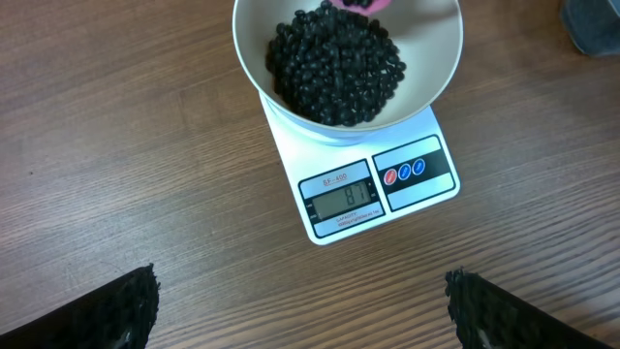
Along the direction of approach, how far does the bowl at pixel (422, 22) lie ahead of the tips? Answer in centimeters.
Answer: 22.5 centimeters in the pointing direction.
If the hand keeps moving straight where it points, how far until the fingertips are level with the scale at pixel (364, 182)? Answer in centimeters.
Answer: Something like 18.8 centimeters.
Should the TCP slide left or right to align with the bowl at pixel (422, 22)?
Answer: I'd say right.
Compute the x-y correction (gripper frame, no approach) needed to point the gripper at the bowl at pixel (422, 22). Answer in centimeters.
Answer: In the end effector's frame, pointing the fingers straight at the bowl at pixel (422, 22) calls for a shift of 9.5 centimeters right and 7.2 centimeters up.
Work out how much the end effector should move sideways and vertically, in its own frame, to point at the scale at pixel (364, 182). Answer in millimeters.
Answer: It's 49 millimeters right and 62 millimeters down in the gripper's frame.
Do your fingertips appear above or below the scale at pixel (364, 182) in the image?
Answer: In the image, the fingertips are below the scale at pixel (364, 182).
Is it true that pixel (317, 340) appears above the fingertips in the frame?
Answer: No.
